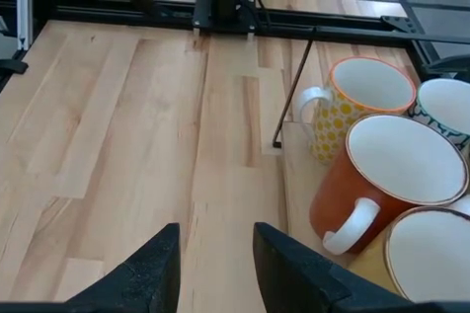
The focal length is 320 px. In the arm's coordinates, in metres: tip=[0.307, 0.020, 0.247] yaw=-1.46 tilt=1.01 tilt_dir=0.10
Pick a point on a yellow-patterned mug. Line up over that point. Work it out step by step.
Yellow-patterned mug: pixel (368, 88)
Going straight down, the gripper lands: below the picture
Gap right in the picture ≈ 0.192 m
Gap up in the picture ≈ 0.247 m
Picture right, in the arm's axes = (cos(yaw), sin(yaw)) = (cos(-1.46), sin(-1.46)) = (0.111, -0.994)
Picture up, in the arm's axes = (-sin(yaw), cos(yaw)) = (0.994, 0.111)
Move = gap right · picture right + gap up · picture up = 0.192 · (0.111, -0.994) + 0.247 · (0.994, 0.111) = (0.267, -0.163) m
Goal = tip + move = (0.307, 0.020) + (0.267, -0.163) = (0.574, -0.143) m
Length of the move = √(0.267² + (-0.163)²) = 0.313 m
Lined up before the move (within 0.02 m)? 0.313 ≥ 0.02, so no
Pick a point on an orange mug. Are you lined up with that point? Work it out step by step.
Orange mug: pixel (397, 172)
Going straight down, the gripper lands: below the picture
Gap right in the picture ≈ 0.155 m
Gap up in the picture ≈ 0.106 m
Picture right, in the arm's axes = (cos(yaw), sin(yaw)) = (cos(-1.46), sin(-1.46)) = (0.111, -0.994)
Picture up, in the arm's axes = (-sin(yaw), cos(yaw)) = (0.994, 0.111)
Move = gap right · picture right + gap up · picture up = 0.155 · (0.111, -0.994) + 0.106 · (0.994, 0.111) = (0.123, -0.142) m
Goal = tip + move = (0.307, 0.020) + (0.123, -0.142) = (0.430, -0.122) m
Length of the move = √(0.123² + (-0.142)²) = 0.188 m
Lined up (within 0.02 m)? 0.188 ≥ 0.02, so no
